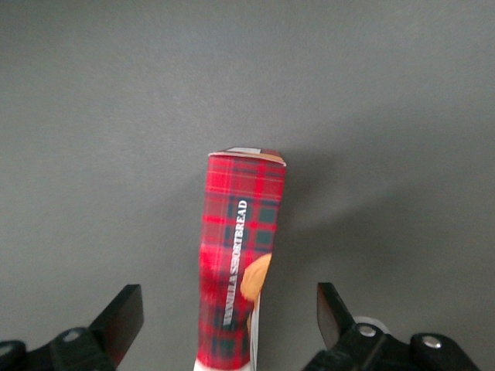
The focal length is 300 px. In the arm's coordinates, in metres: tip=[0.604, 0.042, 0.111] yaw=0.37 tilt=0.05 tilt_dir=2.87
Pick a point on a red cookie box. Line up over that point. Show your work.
Red cookie box: at (240, 267)
Going straight down, the gripper lands at: (227, 285)
Offset right in the picture ≈ 0.008 m
Offset up in the picture ≈ 0.013 m
Picture right, in the arm's axes = (cos(yaw), sin(yaw)) = (cos(0.37), sin(0.37)) = (0.932, 0.362)
Picture up, in the arm's axes = (-sin(yaw), cos(yaw)) = (-0.362, 0.932)
Move = offset right · picture right + offset up · picture up = 0.008 · (0.932, 0.362) + 0.013 · (-0.362, 0.932) = (0.003, 0.015) m
New position = tip + move = (0.604, 0.042) + (0.003, 0.015) = (0.607, 0.057) m
Distance to move = √(0.003² + 0.015²) = 0.015 m
Already lined up (within 0.02 m)? 0.015 < 0.02, so yes
